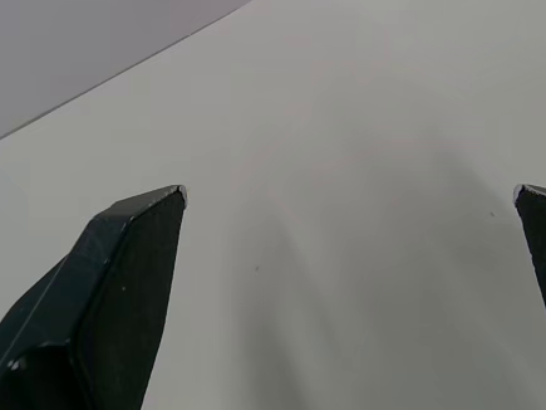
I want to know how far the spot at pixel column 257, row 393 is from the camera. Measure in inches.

6.0

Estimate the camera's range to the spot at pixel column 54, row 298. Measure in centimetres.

6.6

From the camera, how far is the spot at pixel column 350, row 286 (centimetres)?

15.9

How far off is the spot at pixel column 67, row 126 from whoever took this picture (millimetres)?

250

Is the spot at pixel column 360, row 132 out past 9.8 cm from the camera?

Yes.

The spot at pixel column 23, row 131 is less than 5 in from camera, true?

No.

